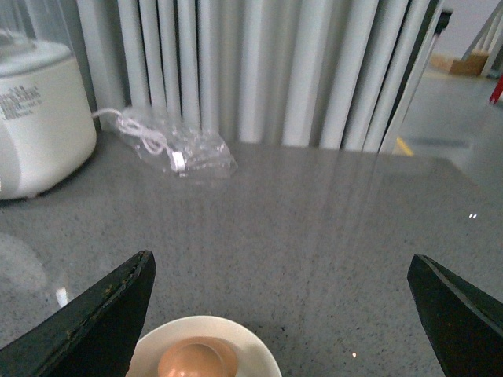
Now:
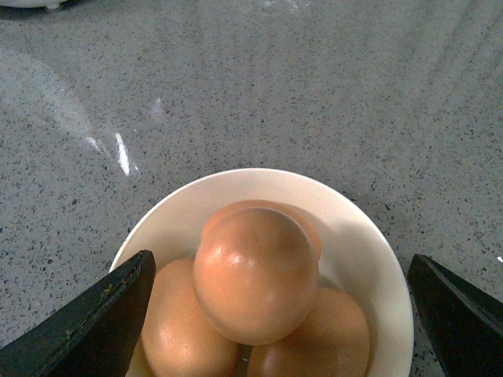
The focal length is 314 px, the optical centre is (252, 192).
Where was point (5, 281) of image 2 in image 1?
out of view
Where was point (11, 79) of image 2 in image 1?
out of view
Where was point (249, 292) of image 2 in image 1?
out of view
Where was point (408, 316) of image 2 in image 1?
out of view
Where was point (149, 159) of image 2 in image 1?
hidden
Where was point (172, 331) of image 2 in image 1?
out of view
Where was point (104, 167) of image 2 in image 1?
hidden
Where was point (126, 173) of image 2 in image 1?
hidden
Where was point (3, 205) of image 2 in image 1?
out of view
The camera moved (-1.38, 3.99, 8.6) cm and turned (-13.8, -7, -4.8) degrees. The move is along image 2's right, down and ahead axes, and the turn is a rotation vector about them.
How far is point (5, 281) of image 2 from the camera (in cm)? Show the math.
In image 1: out of view, so can't triangulate
Estimated depth ~ 16.8 cm
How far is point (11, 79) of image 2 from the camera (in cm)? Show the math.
In image 1: out of view, so can't triangulate
Estimated depth ~ 26.6 cm
